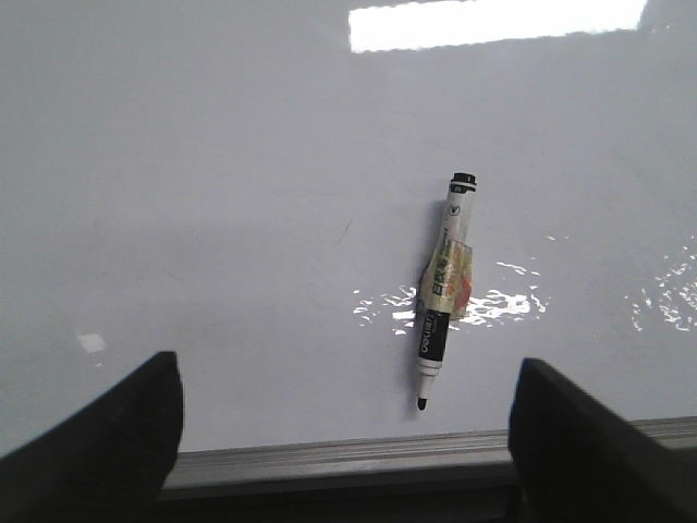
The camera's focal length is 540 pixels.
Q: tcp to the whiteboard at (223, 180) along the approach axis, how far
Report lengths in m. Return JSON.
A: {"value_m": 0.221}
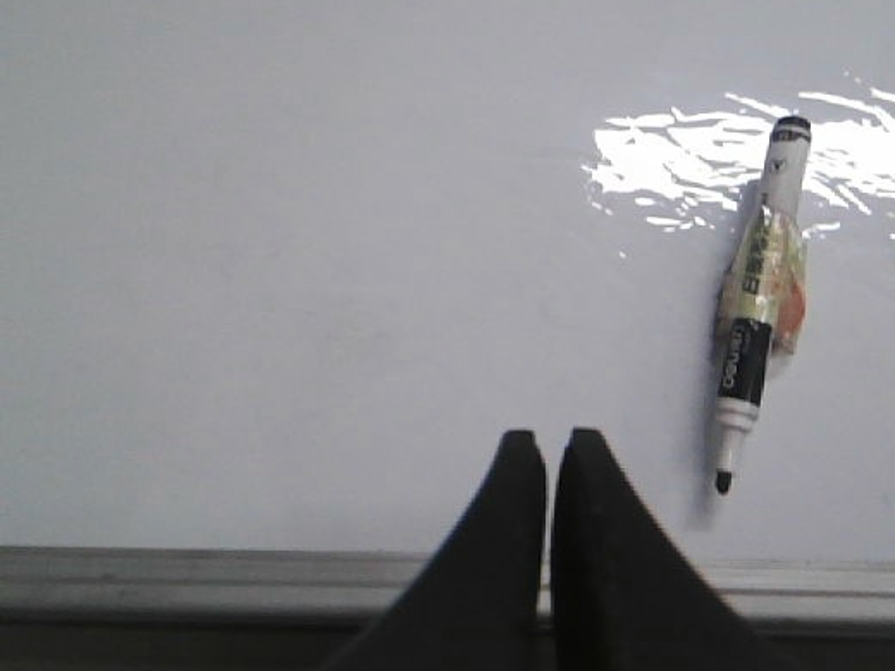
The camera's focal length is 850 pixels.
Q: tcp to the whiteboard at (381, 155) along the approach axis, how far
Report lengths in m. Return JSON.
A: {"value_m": 0.227}
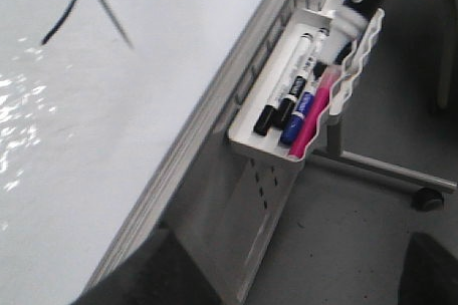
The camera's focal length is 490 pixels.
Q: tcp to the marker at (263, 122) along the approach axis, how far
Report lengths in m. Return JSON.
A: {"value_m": 0.394}
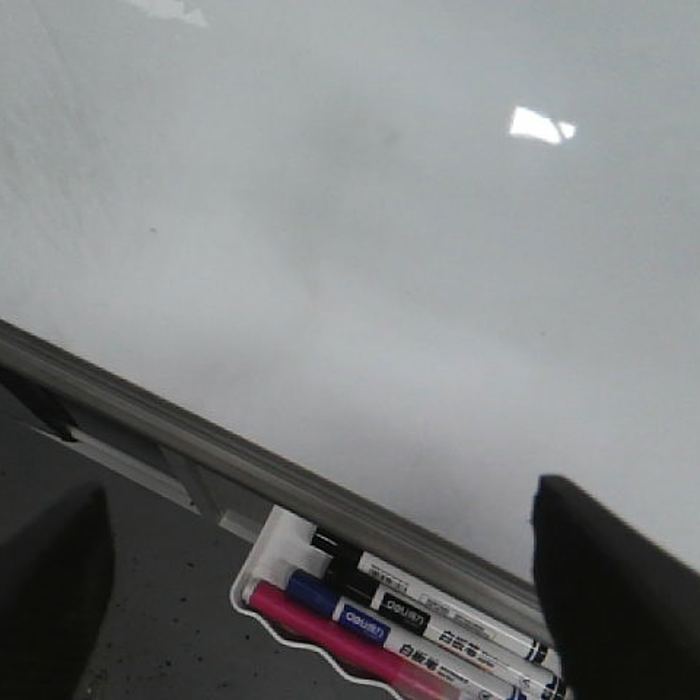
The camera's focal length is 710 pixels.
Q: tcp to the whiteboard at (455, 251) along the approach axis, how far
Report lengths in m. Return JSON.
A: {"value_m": 0.131}
